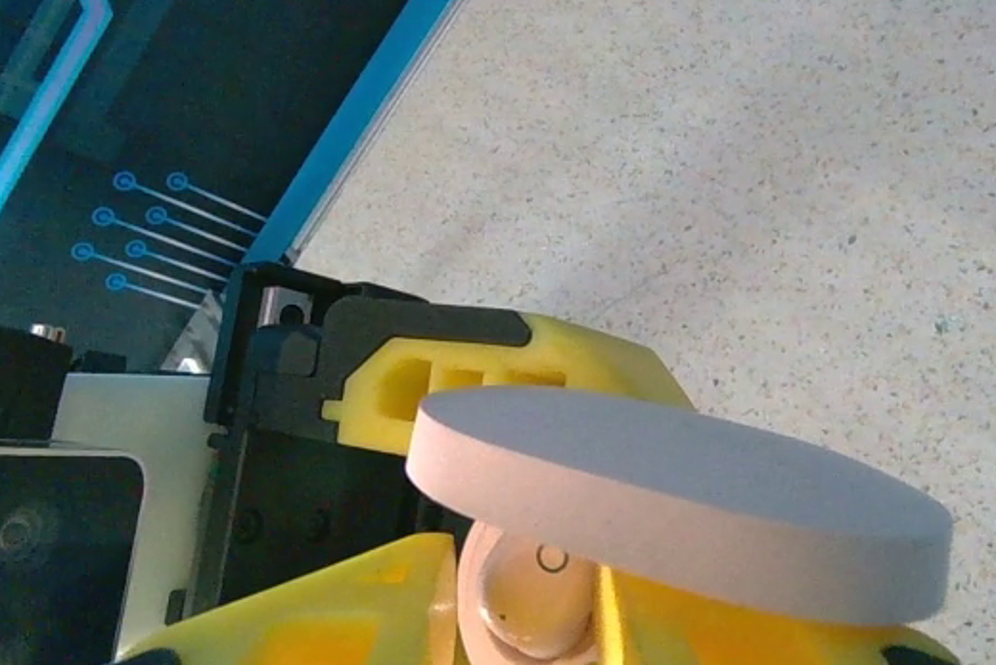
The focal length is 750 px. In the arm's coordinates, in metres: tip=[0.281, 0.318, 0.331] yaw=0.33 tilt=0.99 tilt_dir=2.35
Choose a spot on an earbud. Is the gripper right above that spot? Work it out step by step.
Earbud: at (539, 591)
Where the gripper would land: (546, 572)
Gap right in the image ≈ -0.001 m
Gap up in the image ≈ -0.003 m
Image right, in the arm's axes = (cos(yaw), sin(yaw)) = (cos(0.33), sin(0.33)) = (0.946, 0.324)
Image up, in the arm's axes = (-sin(yaw), cos(yaw)) = (-0.324, 0.946)
Move = gap right × image right + gap up × image up = -0.001 × (0.946, 0.324) + (-0.003) × (-0.324, 0.946) = (0.000, -0.003) m
New position = tip + move = (0.281, 0.318) + (0.000, -0.003) = (0.281, 0.315) m
Distance to move = √(0.000² + (-0.003)²) = 0.003 m
Lined up (within 0.02 m)? 0.003 < 0.02, so yes
